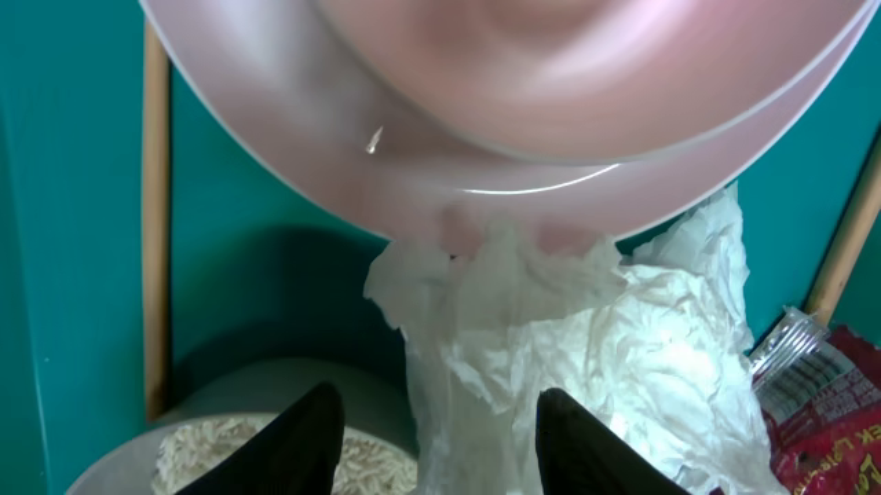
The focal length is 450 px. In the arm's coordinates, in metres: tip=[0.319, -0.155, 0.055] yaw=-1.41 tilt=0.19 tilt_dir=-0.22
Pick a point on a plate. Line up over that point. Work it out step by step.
Plate: pixel (298, 102)
Where the gripper would land: (435, 389)
Gap right in the picture: about -0.035 m
Gap up in the picture: about 0.062 m
Picture right, in the arm's axes = (cos(yaw), sin(yaw)) = (cos(-1.41), sin(-1.41)) = (0.160, -0.987)
Picture up, in the arm's axes = (-sin(yaw), cos(yaw)) = (0.987, 0.160)
Move = gap right * picture right + gap up * picture up = -0.035 * (0.160, -0.987) + 0.062 * (0.987, 0.160) = (0.056, 0.044) m
Target = tip + move = (0.319, -0.155) + (0.056, 0.044) = (0.375, -0.111) m
Distance to move = sqrt(0.056^2 + 0.044^2) = 0.071 m
Lined up already (within 0.02 m)? 0.071 >= 0.02, so no
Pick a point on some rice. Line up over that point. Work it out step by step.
Rice: pixel (375, 469)
Where the gripper would land: (435, 389)
Gap right in the picture: about -0.018 m
Gap up in the picture: about -0.057 m
Picture right, in the arm's axes = (cos(yaw), sin(yaw)) = (cos(-1.41), sin(-1.41)) = (0.160, -0.987)
Picture up, in the arm's axes = (-sin(yaw), cos(yaw)) = (0.987, 0.160)
Move = gap right * picture right + gap up * picture up = -0.018 * (0.160, -0.987) + (-0.057) * (0.987, 0.160) = (-0.059, 0.009) m
Target = tip + move = (0.319, -0.155) + (-0.059, 0.009) = (0.260, -0.146) m
Distance to move = sqrt((-0.059)^2 + 0.009^2) = 0.060 m
Lined up already (within 0.02 m)? 0.060 >= 0.02, so no
